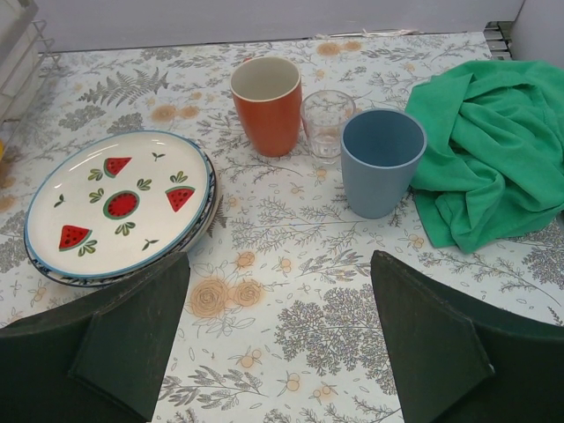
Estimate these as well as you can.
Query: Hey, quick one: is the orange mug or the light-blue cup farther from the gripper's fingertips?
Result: the orange mug
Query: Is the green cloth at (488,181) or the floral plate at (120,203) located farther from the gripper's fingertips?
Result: the floral plate
